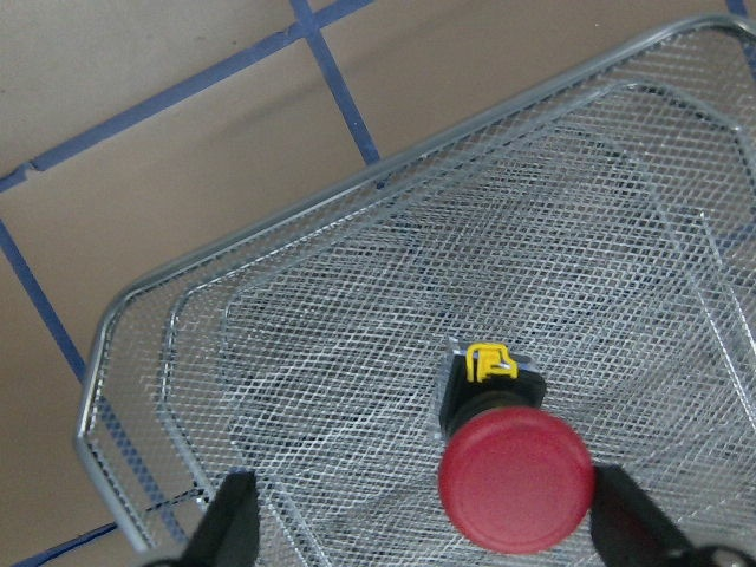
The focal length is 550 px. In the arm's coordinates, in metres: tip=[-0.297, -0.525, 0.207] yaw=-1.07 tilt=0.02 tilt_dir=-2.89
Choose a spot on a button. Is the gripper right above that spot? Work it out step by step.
Button: pixel (514, 478)
Going straight down, the gripper lands at: (400, 338)
Gap right in the image ≈ 0.022 m
Gap up in the image ≈ 0.012 m, ignoring height (the point only appears below the landing spot because of the viewpoint)
Image right, in the arm's axes = (cos(yaw), sin(yaw)) = (cos(-1.07), sin(-1.07)) = (0.480, -0.877)
Image up, in the arm's axes = (-sin(yaw), cos(yaw)) = (0.877, 0.480)
Move = gap right · image right + gap up · image up = 0.022 · (0.480, -0.877) + 0.012 · (0.877, 0.480) = (0.021, -0.014) m
New position = tip + move = (-0.297, -0.525) + (0.021, -0.014) = (-0.276, -0.539) m
Length of the move = √(0.021² + (-0.014)²) = 0.025 m
Lined up (within 0.02 m)? 0.025 ≥ 0.02, so no
